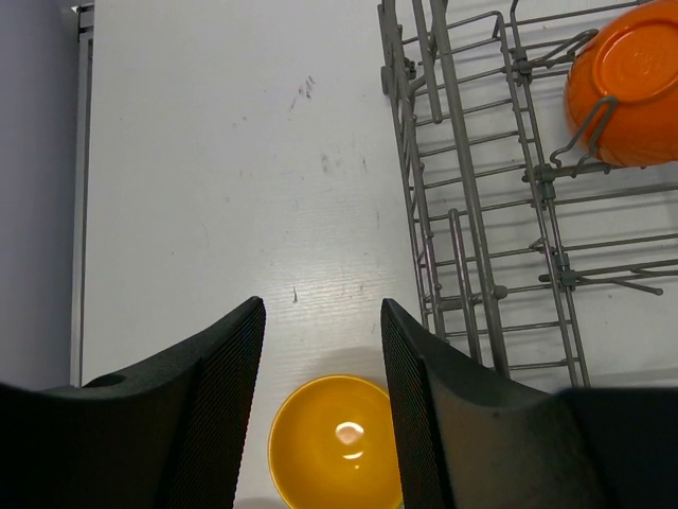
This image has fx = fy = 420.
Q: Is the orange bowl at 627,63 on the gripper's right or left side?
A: right
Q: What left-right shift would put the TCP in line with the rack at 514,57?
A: right: 6.4 inches
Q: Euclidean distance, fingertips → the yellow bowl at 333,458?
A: approx. 9.6 inches
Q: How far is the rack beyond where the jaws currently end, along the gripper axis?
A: approx. 11.6 inches
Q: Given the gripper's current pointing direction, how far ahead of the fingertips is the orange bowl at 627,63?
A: approx. 7.5 inches
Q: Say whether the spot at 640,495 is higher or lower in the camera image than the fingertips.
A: lower
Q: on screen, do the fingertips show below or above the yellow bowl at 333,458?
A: above
